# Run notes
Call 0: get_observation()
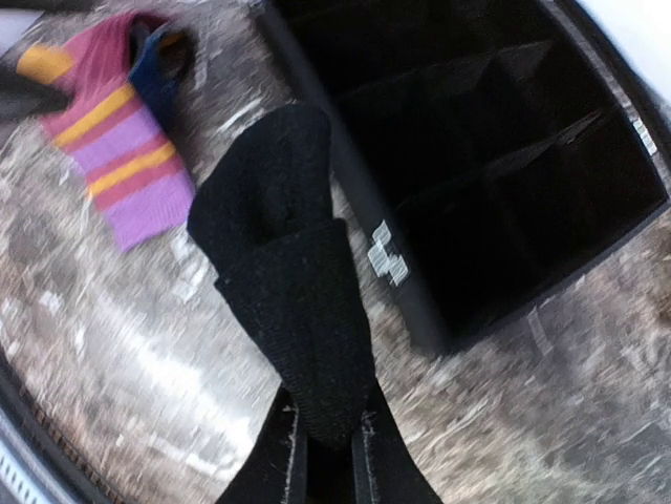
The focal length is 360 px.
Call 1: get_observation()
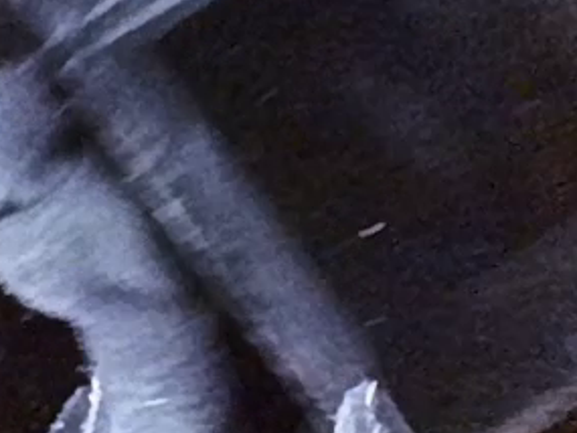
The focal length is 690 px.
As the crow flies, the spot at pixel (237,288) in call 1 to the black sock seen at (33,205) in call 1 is three centimetres.
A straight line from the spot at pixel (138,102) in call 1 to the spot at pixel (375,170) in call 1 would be six centimetres long.
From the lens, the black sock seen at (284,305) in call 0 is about six centimetres away.
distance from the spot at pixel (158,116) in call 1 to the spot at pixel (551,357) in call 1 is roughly seven centimetres
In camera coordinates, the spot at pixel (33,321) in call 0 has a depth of twenty-five centimetres.
